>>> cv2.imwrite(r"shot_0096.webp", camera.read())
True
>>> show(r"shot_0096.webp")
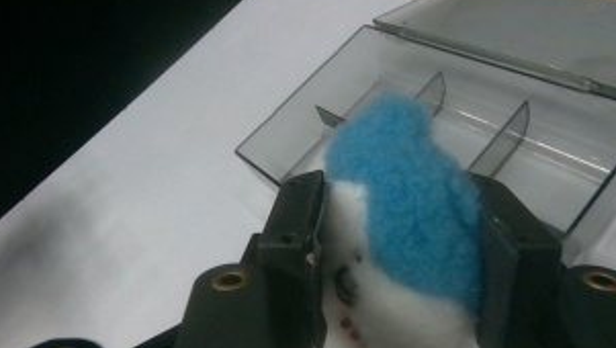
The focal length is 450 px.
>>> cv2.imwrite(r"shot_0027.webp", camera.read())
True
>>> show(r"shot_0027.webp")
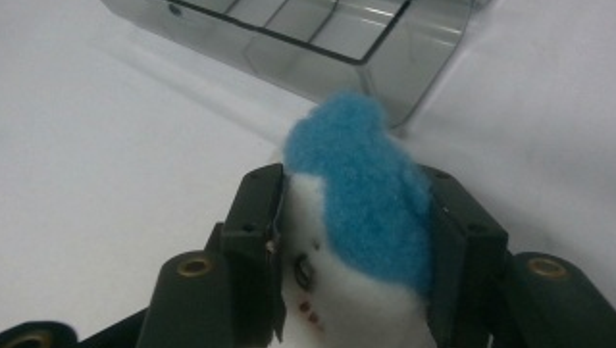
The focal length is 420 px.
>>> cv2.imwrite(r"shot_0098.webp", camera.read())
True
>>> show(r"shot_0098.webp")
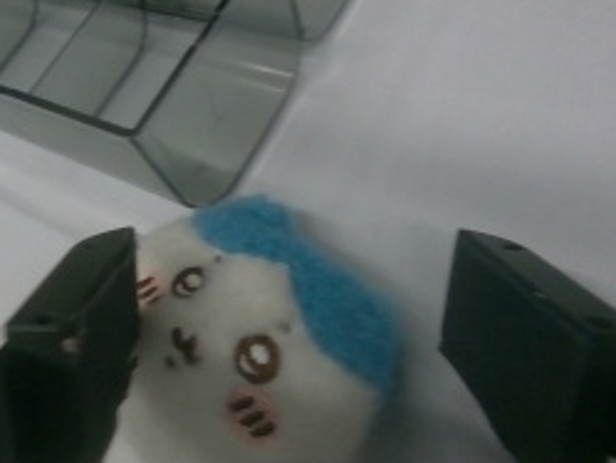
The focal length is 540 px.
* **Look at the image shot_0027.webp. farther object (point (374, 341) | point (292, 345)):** point (292, 345)
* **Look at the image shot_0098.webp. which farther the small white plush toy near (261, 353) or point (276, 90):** point (276, 90)
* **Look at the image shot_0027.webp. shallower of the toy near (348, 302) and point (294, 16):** toy near (348, 302)
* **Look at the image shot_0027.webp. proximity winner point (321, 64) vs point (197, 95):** point (321, 64)
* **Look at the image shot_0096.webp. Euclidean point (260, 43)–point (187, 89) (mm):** 83
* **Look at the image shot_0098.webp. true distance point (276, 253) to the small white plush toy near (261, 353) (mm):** 21
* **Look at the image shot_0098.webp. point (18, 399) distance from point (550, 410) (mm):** 69
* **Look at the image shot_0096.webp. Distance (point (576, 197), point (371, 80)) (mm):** 159
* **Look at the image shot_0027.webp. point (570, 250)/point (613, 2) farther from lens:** point (613, 2)
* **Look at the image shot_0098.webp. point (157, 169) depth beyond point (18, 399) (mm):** 58
